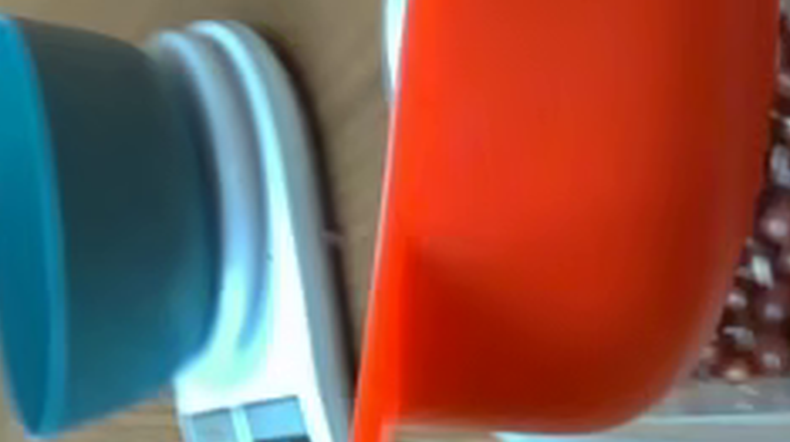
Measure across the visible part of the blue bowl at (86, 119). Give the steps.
Actual size ≈ 13.5 cm
Edges: (77, 33), (119, 405)
Size in pixels = √((119 - 77)² + (405 - 33)²) = 374 px
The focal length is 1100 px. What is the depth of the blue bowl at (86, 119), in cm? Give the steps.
Depth = focal length × actual size / size in pixels = 1100 × 13.5 / 374 = 39.7 cm
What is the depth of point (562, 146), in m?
0.091
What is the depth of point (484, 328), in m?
0.093
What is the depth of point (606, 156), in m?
0.091
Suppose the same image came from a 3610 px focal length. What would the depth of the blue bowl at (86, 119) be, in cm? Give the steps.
Depth = focal length × actual size / size in pixels = 3610 × 13.5 / 374 = 130.3 cm
